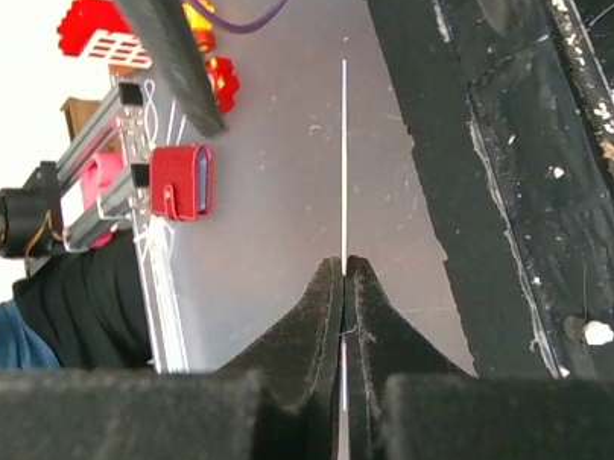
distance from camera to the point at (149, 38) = 4.5 inches
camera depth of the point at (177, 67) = 4.5 inches
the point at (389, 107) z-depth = 16.7 inches
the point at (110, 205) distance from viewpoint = 30.8 inches
